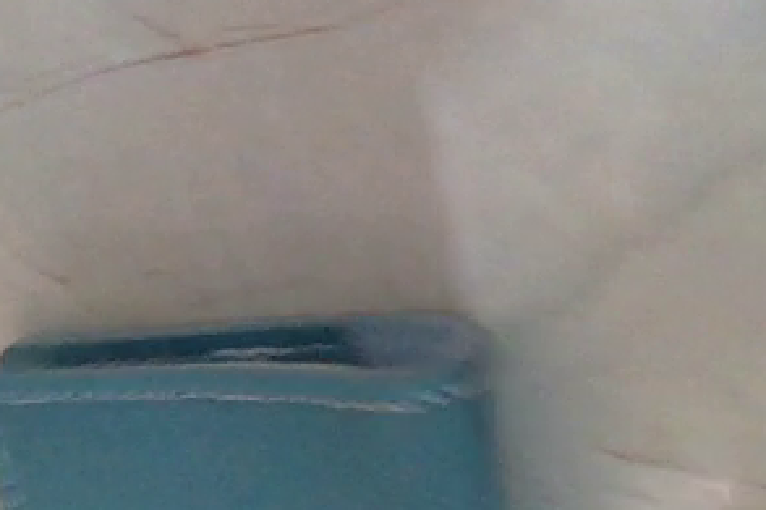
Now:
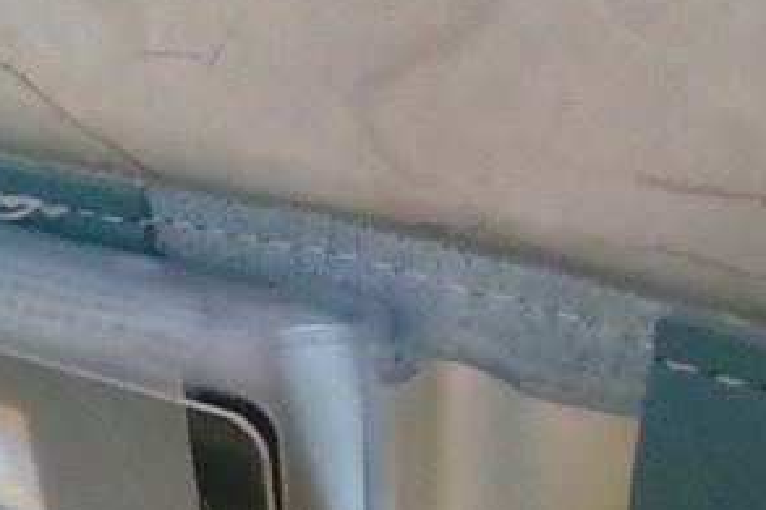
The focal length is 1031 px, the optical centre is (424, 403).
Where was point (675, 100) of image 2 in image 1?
[623, 412]
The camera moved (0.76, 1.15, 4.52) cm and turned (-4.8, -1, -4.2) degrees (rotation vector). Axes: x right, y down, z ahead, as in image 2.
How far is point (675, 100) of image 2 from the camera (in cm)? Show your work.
In image 1: (623, 412)
Lens distortion: small
Corrected for the turn = (623, 412) rotated by (4.8, 1, 4.2) degrees = (644, 341)
Shift in y = 341 - 100 = 241 px
Pixels from centre = 341 - 403 = -62 px
Depth = (focal length * move down - pixels from centre * move ahead) / shift = (1031 * 1.15 - (-62) * 4.52) / 241 = (1185.65 - (-280.24)) / 241 = 1465.89 / 241 = 6.1 cm
